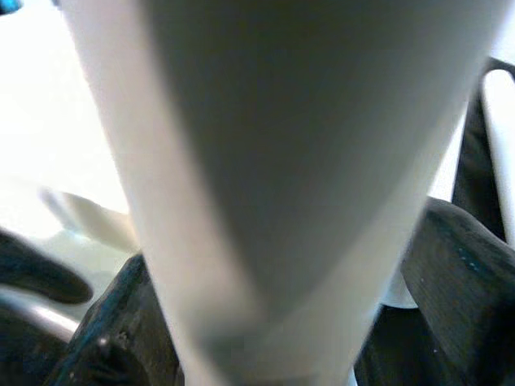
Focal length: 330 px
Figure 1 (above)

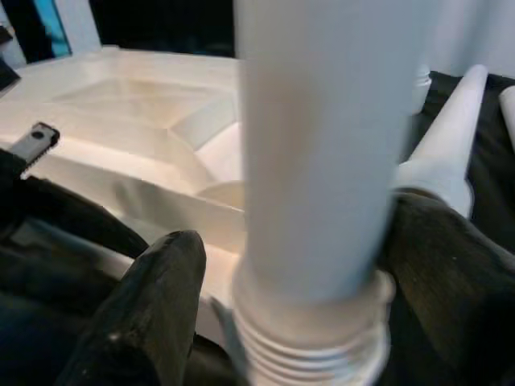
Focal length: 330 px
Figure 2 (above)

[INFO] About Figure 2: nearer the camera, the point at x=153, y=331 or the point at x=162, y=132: The point at x=153, y=331.
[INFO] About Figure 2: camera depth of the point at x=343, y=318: 8 centimetres.
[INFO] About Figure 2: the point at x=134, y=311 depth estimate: 6 centimetres.
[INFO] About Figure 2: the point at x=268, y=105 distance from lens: 6 centimetres.
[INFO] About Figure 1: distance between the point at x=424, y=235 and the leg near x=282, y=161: 4 centimetres.
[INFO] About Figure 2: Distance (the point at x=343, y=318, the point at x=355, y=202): 3 centimetres.
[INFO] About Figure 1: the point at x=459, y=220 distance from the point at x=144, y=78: 7 centimetres.
